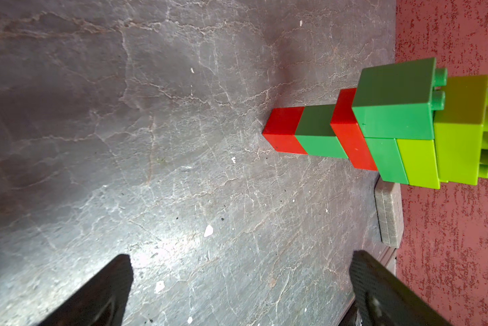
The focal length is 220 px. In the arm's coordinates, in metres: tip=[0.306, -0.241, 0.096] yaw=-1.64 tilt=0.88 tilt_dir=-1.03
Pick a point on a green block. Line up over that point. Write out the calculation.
Green block: pixel (396, 102)
Where the gripper would land: (156, 214)
Error right in the image ≈ 0.085 m
Error up in the image ≈ 0.068 m
Image right, in the arm's axes = (cos(yaw), sin(yaw)) = (cos(-1.64), sin(-1.64)) = (-0.069, -0.998)
Image up, in the arm's axes = (-sin(yaw), cos(yaw)) = (0.998, -0.069)
Move = error right * image right + error up * image up = 0.085 * (-0.069, -0.998) + 0.068 * (0.998, -0.069) = (0.062, -0.090) m
Target = tip + move = (0.306, -0.241) + (0.062, -0.090) = (0.368, -0.331) m
Distance to move = sqrt(0.062^2 + (-0.090)^2) = 0.109 m
Already lined up (within 0.02 m)? 0.109 >= 0.02, so no
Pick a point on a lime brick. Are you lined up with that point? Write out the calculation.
Lime brick: pixel (416, 150)
Where the gripper would land: (156, 214)
Error right in the image ≈ 0.117 m
Error up in the image ≈ 0.041 m
Image right, in the arm's axes = (cos(yaw), sin(yaw)) = (cos(-1.64), sin(-1.64)) = (-0.069, -0.998)
Image up, in the arm's axes = (-sin(yaw), cos(yaw)) = (0.998, -0.069)
Move = error right * image right + error up * image up = 0.117 * (-0.069, -0.998) + 0.041 * (0.998, -0.069) = (0.033, -0.120) m
Target = tip + move = (0.306, -0.241) + (0.033, -0.120) = (0.339, -0.361) m
Distance to move = sqrt(0.033^2 + (-0.120)^2) = 0.124 m
Lined up (within 0.02 m)? 0.124 >= 0.02, so no
